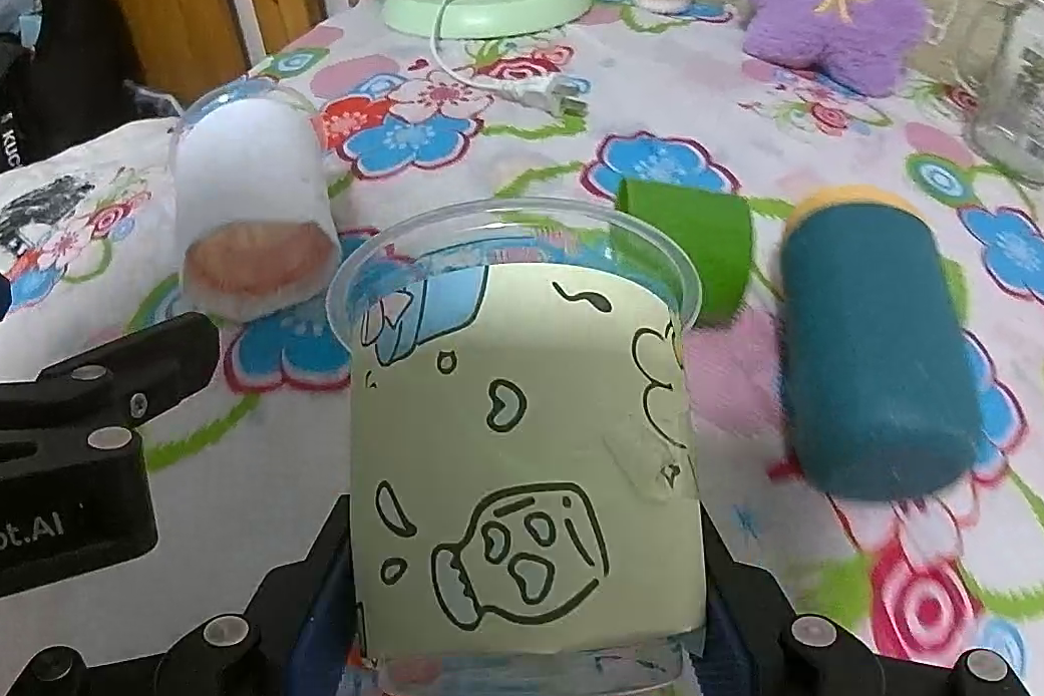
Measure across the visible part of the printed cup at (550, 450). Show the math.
True size ≈ 5.3 cm
Edge pixels: (350, 453), (690, 448)
Size in pixels = sqrt((690 - 350)^2 + (453 - 448)^2) = 340 px
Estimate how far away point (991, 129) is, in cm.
30.8
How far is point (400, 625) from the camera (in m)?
0.08
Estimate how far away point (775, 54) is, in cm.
37.9
